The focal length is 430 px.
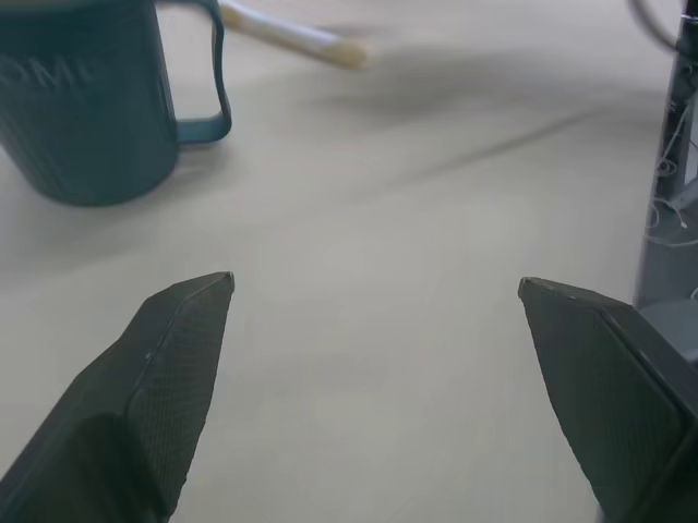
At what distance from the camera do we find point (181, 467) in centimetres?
7.0

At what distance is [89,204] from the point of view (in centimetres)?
21.0

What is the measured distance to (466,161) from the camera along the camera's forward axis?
25.3cm

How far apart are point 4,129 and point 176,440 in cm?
17.5

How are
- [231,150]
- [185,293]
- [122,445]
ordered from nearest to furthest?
[122,445] → [185,293] → [231,150]

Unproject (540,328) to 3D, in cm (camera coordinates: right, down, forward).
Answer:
(4.2, 1.4, 9.3)

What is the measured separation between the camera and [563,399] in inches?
3.19

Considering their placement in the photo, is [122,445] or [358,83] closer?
[122,445]

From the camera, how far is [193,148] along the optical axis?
238mm

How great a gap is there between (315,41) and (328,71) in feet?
0.08

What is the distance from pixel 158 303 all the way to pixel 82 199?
0.17 metres

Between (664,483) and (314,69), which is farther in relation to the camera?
(314,69)

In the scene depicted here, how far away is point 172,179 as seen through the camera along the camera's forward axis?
0.23 metres

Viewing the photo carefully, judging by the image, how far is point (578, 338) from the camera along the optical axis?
0.08 meters

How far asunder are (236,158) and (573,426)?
0.21 metres

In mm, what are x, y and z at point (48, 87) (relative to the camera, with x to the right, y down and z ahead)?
(-110, -65, 155)

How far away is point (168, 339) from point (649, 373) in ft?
0.23

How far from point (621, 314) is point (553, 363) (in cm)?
1.9

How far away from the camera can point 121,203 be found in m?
0.21

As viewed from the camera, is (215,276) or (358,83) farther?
(358,83)

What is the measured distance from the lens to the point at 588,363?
7.4 cm

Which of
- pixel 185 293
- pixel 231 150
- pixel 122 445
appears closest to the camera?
pixel 122 445

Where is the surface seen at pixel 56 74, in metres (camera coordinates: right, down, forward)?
(-0.105, -0.068, 0.152)
